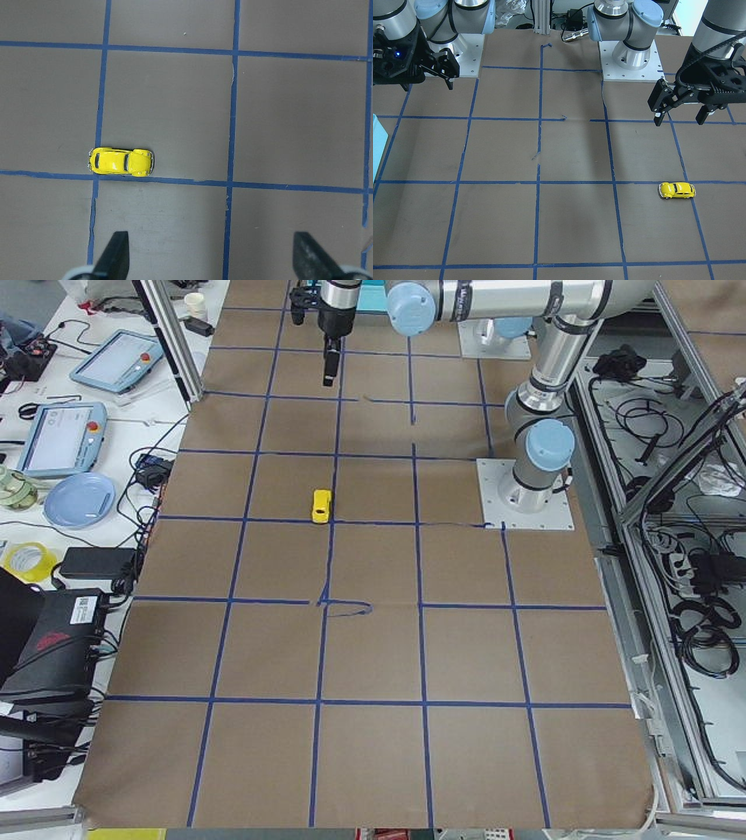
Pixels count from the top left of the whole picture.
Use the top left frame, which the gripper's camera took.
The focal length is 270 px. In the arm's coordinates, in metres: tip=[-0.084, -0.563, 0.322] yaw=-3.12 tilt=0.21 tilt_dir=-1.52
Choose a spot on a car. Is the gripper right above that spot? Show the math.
Car: pixel (121, 162)
Going straight down, the gripper lands at: (198, 191)
Error right in the picture ≈ -0.128 m
Error up in the picture ≈ 0.055 m
Picture right, in the arm's axes = (cos(yaw), sin(yaw)) = (cos(-3.12), sin(-3.12)) = (-1.000, -0.022)
Picture up, in the arm's axes = (-sin(yaw), cos(yaw)) = (0.022, -1.000)
Move = error right × picture right + error up × picture up = -0.128 × (-1.000, -0.022) + 0.055 × (0.022, -1.000) = (0.129, -0.052) m
Target = tip + move = (-0.084, -0.563) + (0.129, -0.052) = (0.045, -0.615) m
Length of the move = √(0.129² + (-0.052)²) = 0.139 m
Lined up (within 0.02 m)? 0.139 ≥ 0.02, so no
